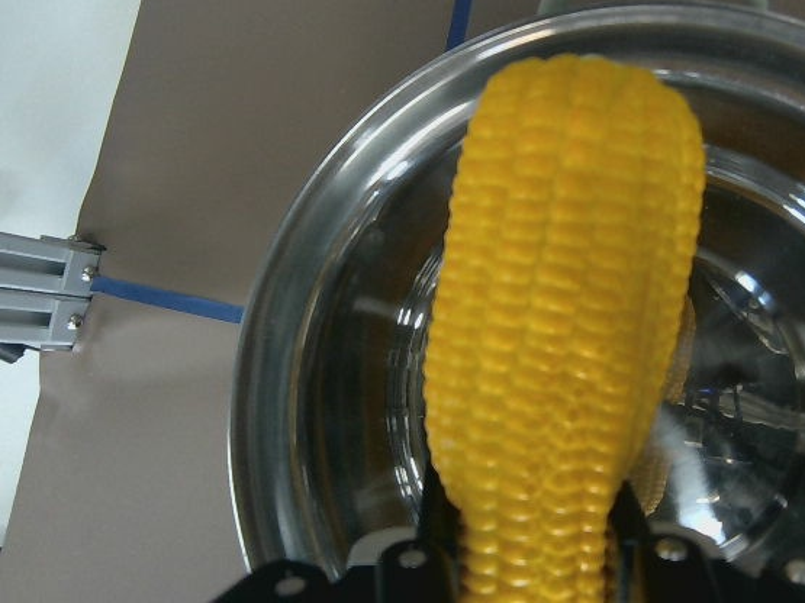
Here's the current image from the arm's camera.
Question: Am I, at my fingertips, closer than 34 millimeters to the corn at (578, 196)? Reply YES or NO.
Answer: NO.

